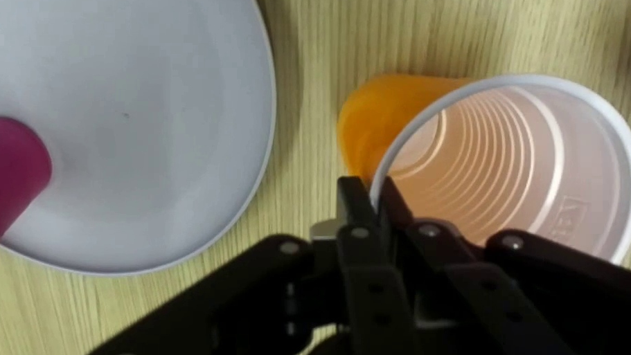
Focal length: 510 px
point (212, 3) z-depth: 26.0 cm
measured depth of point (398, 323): 9.2 cm
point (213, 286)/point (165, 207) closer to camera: Point (213, 286)
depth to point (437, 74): 27.0 cm
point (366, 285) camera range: 10.2 cm
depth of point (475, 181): 21.9 cm
